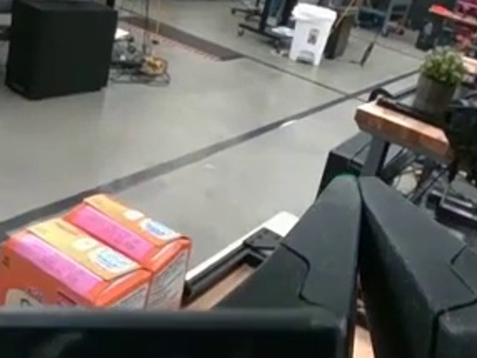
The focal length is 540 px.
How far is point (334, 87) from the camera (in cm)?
494.3
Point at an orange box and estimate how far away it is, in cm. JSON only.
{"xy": [139, 237], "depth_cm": 32.2}
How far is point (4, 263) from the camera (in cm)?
29.0
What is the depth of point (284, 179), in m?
3.094
